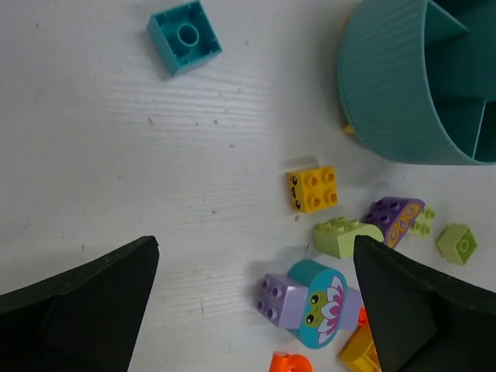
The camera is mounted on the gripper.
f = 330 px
Does the lime green rounded brick @ (458, 245) sit sideways between the yellow square brick @ (311, 187) and the image's left edge?
No
If the lime green rounded brick @ (458, 245) is tapped gently on its left side as the camera sees it, so it shifts a bit, are the purple brick @ (282, 301) and the lime green rounded brick @ (458, 245) closer together or further apart afterwards?
Further apart
To make 'the lime green rounded brick @ (458, 245) is ___ the camera than the purple brick @ (282, 301)' false, which would you put in the blank, farther from or closer to?
Closer to
A robot reported the purple brick @ (282, 301) as the less distant object compared with the lime green rounded brick @ (458, 245). Was that report accurate?
Yes
